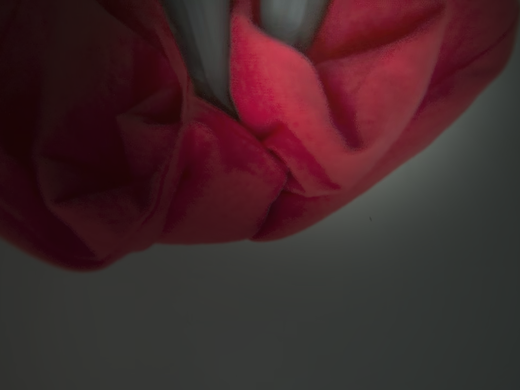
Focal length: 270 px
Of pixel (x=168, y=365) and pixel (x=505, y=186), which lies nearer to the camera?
Looking at pixel (x=168, y=365) and pixel (x=505, y=186), what sits nearer the lens is pixel (x=505, y=186).

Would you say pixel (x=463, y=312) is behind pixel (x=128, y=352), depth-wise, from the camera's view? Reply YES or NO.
NO.

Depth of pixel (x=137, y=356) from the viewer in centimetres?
Pixel (x=137, y=356) has a depth from the camera of 64.5 centimeters.

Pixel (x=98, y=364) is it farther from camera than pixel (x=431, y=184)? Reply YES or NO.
YES.

